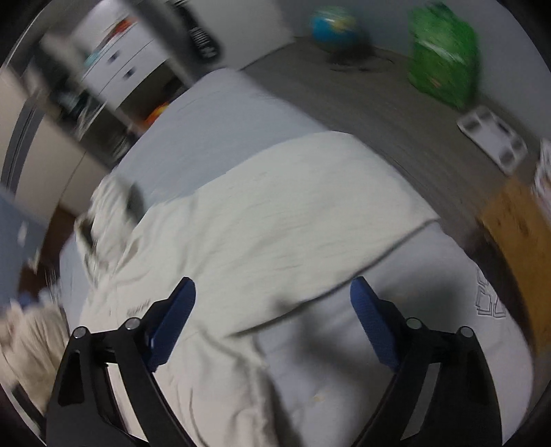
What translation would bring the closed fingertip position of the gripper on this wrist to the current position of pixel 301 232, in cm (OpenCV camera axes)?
(2.3, -2.9, 5.8)

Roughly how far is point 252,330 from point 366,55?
1448mm

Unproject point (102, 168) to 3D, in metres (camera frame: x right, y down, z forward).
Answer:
(-1.268, -0.405, 1.138)

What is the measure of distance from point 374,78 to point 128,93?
4.889 feet

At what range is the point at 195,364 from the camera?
0.580ft

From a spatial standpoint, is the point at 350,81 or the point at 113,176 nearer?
the point at 113,176

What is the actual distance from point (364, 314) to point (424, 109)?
3.001 ft

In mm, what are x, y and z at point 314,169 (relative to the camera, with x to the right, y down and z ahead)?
(41, -56, 210)

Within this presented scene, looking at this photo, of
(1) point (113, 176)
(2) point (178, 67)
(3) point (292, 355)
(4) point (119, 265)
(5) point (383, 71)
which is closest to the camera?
(3) point (292, 355)

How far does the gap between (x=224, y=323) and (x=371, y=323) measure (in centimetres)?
14.1

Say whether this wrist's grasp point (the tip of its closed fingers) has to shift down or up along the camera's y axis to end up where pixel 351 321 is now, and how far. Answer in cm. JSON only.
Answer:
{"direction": "down", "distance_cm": 4.7}

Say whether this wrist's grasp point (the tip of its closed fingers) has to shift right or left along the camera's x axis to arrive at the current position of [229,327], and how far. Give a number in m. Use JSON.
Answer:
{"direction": "left", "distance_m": 0.042}

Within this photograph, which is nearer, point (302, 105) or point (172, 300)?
point (172, 300)

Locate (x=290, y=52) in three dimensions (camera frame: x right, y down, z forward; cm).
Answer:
(13.6, -147.0, 137.0)

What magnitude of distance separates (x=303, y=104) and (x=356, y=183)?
3.070ft

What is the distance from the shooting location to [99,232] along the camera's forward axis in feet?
1.052

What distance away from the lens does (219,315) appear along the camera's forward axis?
184 mm

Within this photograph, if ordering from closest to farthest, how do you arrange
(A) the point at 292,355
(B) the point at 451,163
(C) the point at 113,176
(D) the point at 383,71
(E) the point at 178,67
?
(A) the point at 292,355 < (C) the point at 113,176 < (B) the point at 451,163 < (D) the point at 383,71 < (E) the point at 178,67

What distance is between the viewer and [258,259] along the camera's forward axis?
19.2cm

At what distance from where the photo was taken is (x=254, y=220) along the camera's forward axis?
8.37 inches

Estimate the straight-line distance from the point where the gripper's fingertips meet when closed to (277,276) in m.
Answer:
0.050

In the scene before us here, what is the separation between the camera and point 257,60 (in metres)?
1.541

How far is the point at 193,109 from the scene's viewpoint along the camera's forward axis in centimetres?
55.5

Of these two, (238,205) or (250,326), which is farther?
(238,205)

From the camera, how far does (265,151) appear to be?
25.4 centimetres

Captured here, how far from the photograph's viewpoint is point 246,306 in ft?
0.578

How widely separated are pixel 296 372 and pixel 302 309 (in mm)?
61
